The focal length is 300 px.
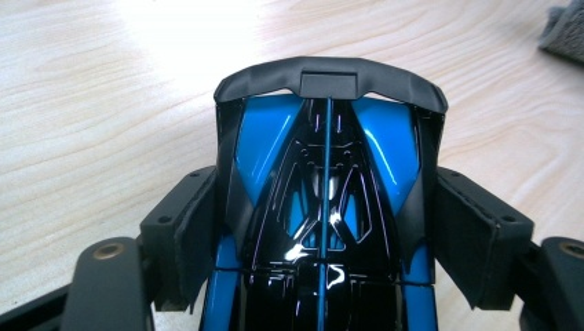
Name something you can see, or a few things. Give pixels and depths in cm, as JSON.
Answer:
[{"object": "glossy blue-and-black toy car", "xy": [324, 179], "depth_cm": 7.9}]

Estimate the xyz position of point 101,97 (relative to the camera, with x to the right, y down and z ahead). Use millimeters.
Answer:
(-101, -36, 157)

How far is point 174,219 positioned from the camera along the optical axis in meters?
0.06

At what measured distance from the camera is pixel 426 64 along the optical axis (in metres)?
0.21

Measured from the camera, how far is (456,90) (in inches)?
7.88

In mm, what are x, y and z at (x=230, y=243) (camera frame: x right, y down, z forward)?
(-16, 20, 76)

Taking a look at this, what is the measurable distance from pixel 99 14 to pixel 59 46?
36 millimetres

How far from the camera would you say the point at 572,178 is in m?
0.17

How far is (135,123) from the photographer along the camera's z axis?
151 mm

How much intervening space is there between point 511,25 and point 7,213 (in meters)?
0.36

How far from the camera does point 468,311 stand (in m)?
0.12

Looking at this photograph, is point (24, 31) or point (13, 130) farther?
point (24, 31)

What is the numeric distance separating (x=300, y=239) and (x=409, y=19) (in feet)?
0.76

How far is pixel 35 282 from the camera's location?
0.11 meters

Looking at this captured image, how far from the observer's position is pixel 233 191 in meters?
0.08

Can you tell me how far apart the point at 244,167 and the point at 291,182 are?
0.043ft

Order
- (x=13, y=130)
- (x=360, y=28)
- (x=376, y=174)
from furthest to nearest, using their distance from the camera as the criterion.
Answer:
(x=360, y=28), (x=13, y=130), (x=376, y=174)

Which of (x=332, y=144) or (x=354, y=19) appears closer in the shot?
(x=332, y=144)
